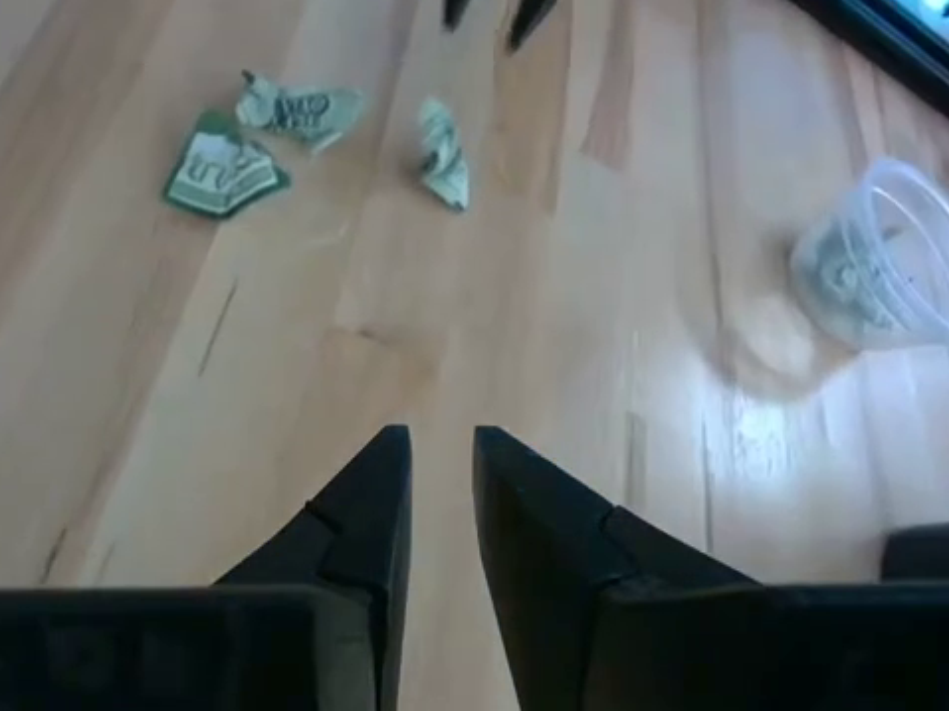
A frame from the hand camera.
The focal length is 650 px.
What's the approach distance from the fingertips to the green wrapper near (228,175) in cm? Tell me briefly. Looks like 12.4cm.
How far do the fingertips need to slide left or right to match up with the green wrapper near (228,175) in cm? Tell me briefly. Close to 6.6cm to the left.
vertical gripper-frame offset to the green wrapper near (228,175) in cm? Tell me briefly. Just 3.6cm up.
